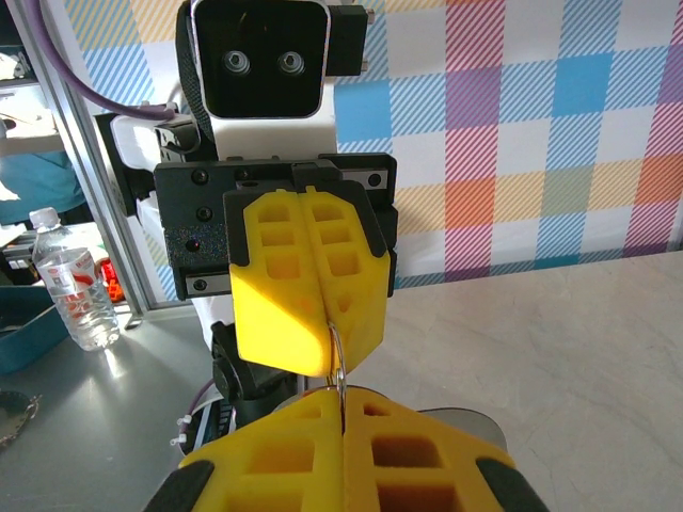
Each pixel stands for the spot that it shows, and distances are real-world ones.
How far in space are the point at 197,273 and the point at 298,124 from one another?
0.08 meters

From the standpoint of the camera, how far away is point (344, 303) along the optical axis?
120 millimetres

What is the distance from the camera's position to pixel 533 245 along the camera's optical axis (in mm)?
781

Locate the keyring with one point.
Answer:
[339, 362]

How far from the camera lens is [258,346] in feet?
0.41

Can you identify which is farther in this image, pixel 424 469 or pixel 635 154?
pixel 635 154

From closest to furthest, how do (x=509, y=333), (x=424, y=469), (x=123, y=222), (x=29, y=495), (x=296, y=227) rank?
(x=424, y=469) < (x=296, y=227) < (x=29, y=495) < (x=509, y=333) < (x=123, y=222)

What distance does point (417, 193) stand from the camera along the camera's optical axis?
2.346 ft

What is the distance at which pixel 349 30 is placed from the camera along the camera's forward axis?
0.14 meters

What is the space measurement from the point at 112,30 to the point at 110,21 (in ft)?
0.03

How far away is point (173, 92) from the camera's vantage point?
0.62 meters

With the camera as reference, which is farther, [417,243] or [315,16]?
[417,243]

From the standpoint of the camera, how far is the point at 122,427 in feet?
1.69

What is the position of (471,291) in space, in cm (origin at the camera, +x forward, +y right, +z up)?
(69.9, 22.5, -5.7)

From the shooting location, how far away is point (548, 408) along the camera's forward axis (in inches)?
18.59

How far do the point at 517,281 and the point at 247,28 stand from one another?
68.3 centimetres

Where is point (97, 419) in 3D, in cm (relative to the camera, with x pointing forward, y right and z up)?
(53.1, -30.5, -20.7)

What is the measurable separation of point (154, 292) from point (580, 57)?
807mm
